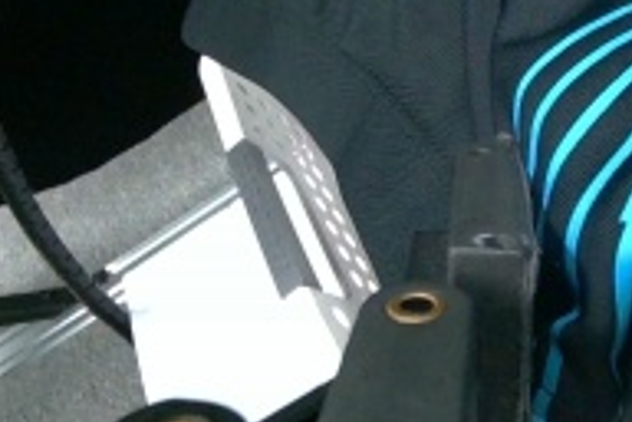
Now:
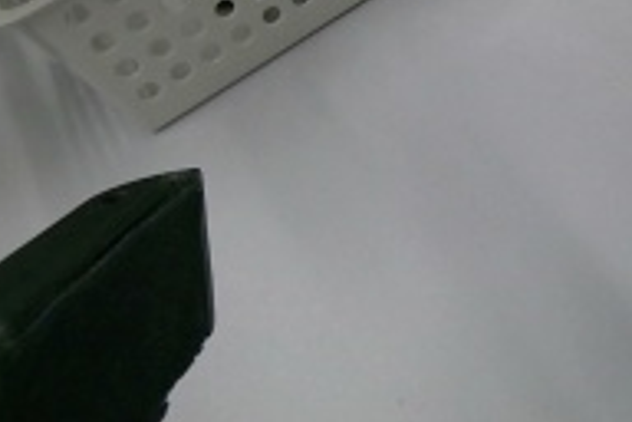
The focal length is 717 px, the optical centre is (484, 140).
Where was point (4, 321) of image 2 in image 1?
on the gripper
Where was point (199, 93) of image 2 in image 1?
hidden
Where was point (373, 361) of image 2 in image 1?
out of view
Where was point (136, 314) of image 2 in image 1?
on the gripper
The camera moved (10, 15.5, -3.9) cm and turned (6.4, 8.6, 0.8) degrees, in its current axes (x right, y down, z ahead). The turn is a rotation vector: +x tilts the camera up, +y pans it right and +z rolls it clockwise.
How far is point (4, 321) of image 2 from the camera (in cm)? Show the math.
Same point in image 1: it moves with the camera, so can't triangulate
Estimated depth ≈ 5.7 cm
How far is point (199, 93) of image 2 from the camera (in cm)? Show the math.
Same point in image 1: hidden, so can't triangulate
Estimated depth ≈ 31.2 cm
